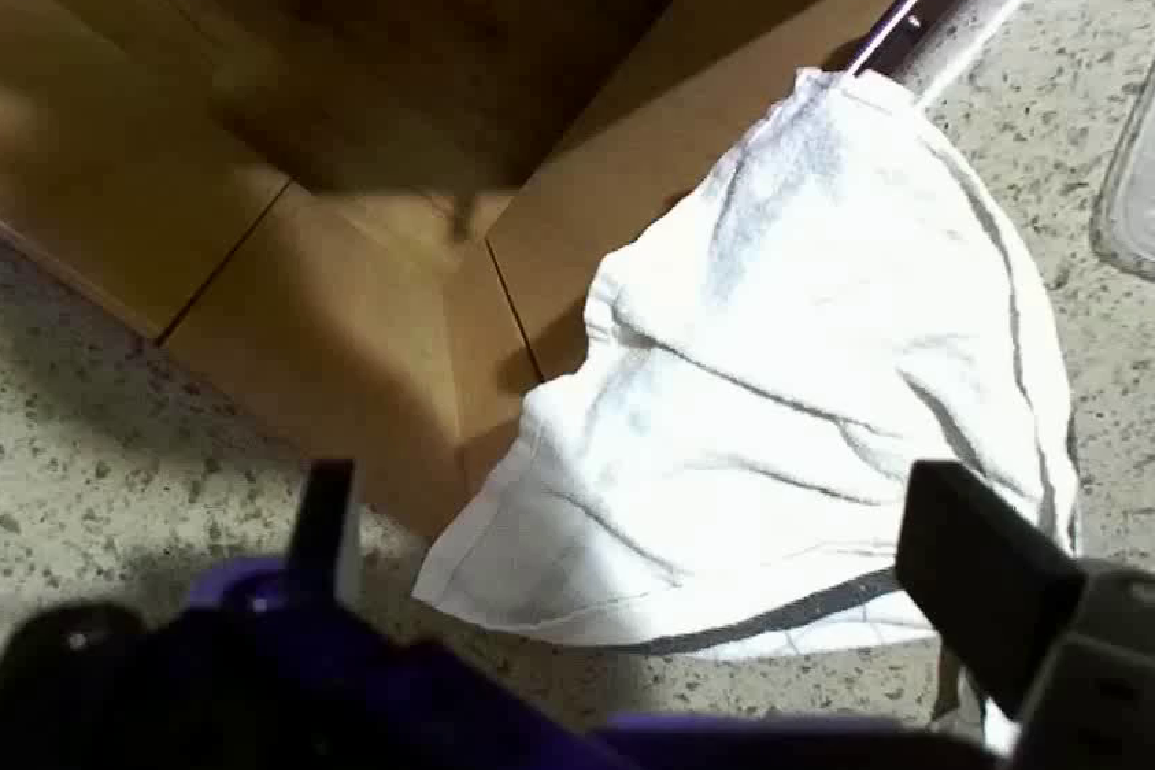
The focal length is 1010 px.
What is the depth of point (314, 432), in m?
0.49
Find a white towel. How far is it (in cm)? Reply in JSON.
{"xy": [789, 367], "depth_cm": 44.2}
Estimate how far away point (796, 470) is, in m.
0.46
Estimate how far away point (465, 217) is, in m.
1.32
